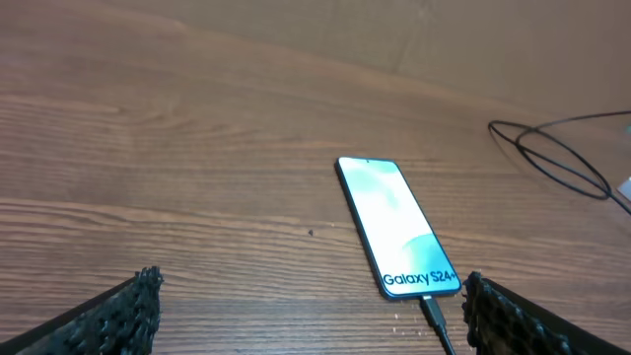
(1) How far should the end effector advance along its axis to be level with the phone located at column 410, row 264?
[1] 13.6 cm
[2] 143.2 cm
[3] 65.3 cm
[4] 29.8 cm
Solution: 1
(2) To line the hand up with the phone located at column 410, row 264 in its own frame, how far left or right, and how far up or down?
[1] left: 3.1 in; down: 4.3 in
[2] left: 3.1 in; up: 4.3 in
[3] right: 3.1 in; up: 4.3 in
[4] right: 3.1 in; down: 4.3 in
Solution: 4
